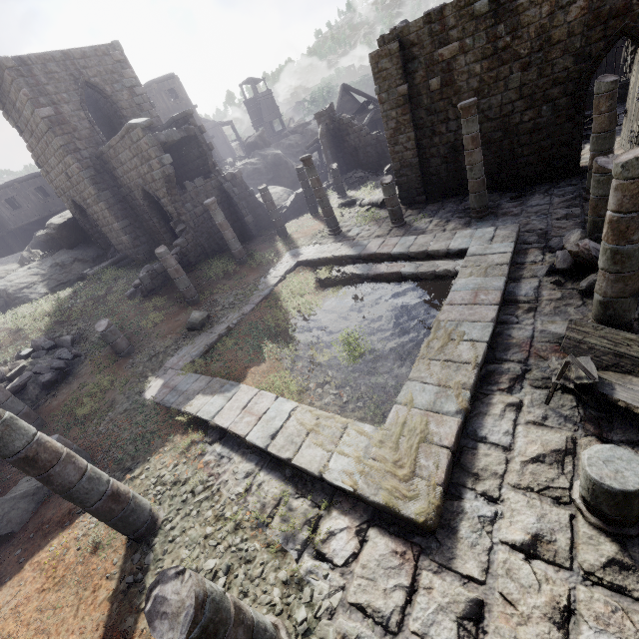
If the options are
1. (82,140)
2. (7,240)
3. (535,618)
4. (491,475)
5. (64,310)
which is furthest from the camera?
(7,240)

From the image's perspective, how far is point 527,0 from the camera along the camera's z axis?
10422 mm

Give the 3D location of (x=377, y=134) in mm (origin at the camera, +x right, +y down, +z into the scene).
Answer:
(4513, -14311, 24688)

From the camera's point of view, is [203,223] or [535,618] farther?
[203,223]

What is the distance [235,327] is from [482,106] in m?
13.0

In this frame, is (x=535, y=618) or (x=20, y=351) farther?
(x=20, y=351)

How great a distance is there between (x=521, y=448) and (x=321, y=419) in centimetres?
352

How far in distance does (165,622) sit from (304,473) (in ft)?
10.8

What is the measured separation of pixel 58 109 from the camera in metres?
16.1

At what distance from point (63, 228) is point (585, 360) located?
27747 mm

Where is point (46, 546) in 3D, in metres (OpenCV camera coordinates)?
(-5.59, 4.65, 6.54)

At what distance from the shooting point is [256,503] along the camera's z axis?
19.5 ft

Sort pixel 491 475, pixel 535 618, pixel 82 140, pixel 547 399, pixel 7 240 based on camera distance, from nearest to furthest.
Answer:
pixel 535 618
pixel 491 475
pixel 547 399
pixel 82 140
pixel 7 240

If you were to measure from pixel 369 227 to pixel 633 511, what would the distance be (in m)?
13.9

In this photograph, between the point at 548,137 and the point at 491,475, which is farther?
the point at 548,137

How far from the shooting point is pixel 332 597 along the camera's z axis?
4438mm

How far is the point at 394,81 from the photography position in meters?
13.2

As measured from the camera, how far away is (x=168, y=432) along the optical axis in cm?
836

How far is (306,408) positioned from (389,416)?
187 centimetres

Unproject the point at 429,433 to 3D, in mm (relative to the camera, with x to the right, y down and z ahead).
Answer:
(1895, 1964, 5488)

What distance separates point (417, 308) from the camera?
31.2 feet

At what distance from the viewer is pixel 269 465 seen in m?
6.51

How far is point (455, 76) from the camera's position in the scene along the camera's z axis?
12.5m
